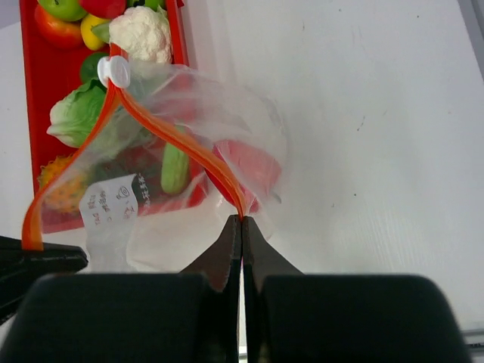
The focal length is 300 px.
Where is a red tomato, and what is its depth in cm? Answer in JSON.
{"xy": [63, 34], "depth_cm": 52.1}
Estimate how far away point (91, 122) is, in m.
0.447
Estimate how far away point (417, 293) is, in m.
0.033
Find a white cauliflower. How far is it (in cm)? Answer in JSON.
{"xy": [140, 30], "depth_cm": 44.6}
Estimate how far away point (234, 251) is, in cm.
9.8
